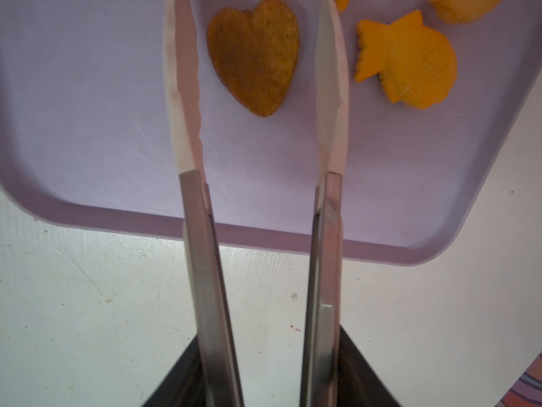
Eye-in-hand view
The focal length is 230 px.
(1) For this photo, is pixel (x=59, y=216) or pixel (x=464, y=200) closer to the camera?
Solution: Pixel (x=59, y=216)
(2) Of pixel (x=257, y=381) and pixel (x=227, y=29), which sits deeper in the scene?
Solution: Pixel (x=257, y=381)
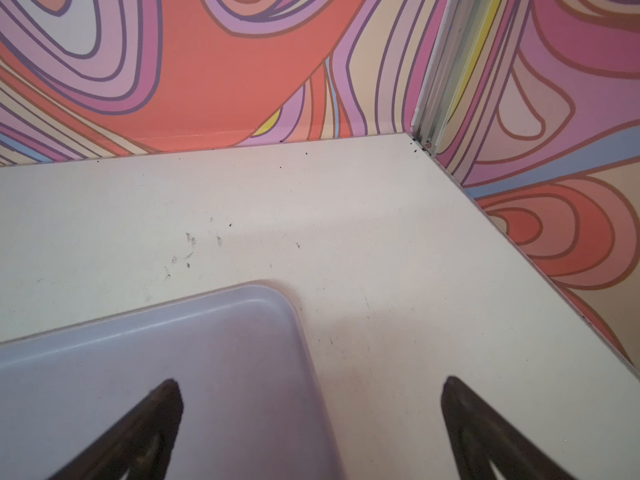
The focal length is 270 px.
(3) For this photo, is pixel (x=375, y=427) or pixel (x=505, y=93) closer to the camera?
Solution: Pixel (x=375, y=427)
(4) Of pixel (x=596, y=317) and pixel (x=411, y=306), which sits deeper in the scene?
Solution: Pixel (x=596, y=317)
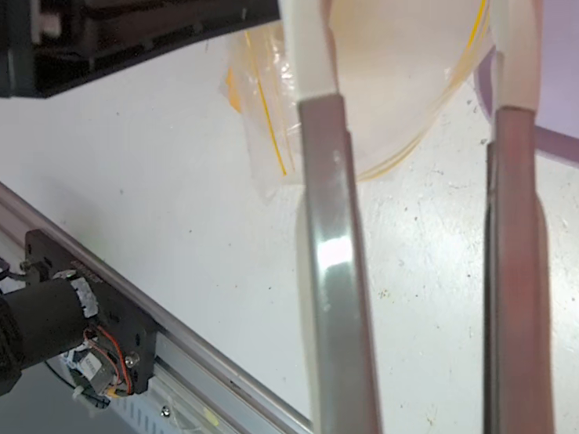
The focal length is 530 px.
(5) For this photo, is pixel (x=325, y=403) or pixel (x=131, y=396) closer to the camera?
Solution: Pixel (x=325, y=403)
(6) Of pixel (x=53, y=153) and pixel (x=223, y=32), which sits deeper in the scene?
Solution: Pixel (x=53, y=153)
